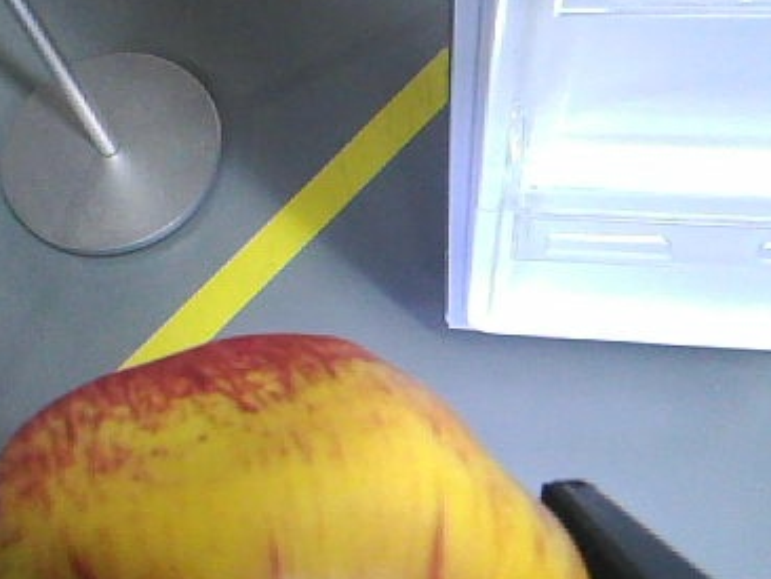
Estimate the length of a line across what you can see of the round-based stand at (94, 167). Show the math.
Actual span ≈ 27.1 cm
Edge pixels: (20, 217), (205, 93)
Span in the image = √((205 − 20)² + (217 − 93)²) = 223 px
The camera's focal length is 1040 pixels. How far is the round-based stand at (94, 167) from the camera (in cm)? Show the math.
Distance from the camera = focal length × actual span ÷ span in the image = 1040 × 27.1 ÷ 223 = 126.4 cm
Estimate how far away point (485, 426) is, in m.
1.097
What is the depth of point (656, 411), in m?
1.068
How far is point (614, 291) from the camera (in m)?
0.833
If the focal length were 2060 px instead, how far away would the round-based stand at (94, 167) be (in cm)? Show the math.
Distance from the camera = focal length × actual span ÷ span in the image = 2060 × 27.1 ÷ 223 = 250.3 cm
